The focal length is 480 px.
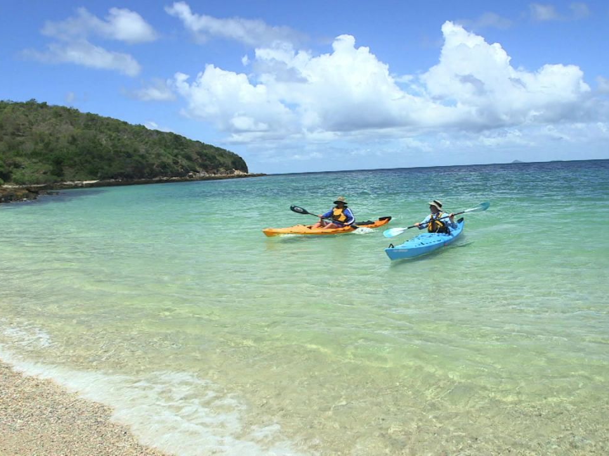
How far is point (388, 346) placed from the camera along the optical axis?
5.75 metres

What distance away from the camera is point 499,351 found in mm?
5531

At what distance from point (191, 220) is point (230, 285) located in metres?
14.9

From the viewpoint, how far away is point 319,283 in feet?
30.3

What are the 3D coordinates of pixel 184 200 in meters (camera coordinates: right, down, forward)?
(-10.70, -2.47, 43.12)

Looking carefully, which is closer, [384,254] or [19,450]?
[19,450]

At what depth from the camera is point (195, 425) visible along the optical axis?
396 centimetres

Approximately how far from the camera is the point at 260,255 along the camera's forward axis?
12710 millimetres

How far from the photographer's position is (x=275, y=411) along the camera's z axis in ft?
13.8

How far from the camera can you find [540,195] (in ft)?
98.1

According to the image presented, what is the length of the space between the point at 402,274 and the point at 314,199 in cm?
3092

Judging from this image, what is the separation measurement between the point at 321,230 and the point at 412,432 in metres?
12.0

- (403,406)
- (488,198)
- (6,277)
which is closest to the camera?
(403,406)

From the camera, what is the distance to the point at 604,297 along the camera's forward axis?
754cm

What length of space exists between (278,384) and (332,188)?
57.6 meters

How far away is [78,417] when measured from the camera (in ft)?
13.4

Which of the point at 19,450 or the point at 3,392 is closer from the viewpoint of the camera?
the point at 19,450

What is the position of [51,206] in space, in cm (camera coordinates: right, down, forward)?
(-1958, -169, 3726)

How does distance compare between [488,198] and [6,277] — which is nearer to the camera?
[6,277]

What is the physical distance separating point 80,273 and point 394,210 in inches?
730

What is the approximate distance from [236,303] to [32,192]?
1899 inches

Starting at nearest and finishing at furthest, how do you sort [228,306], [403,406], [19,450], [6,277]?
[19,450], [403,406], [228,306], [6,277]

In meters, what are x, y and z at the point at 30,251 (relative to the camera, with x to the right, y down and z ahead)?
(-8.16, 0.71, 14.37)
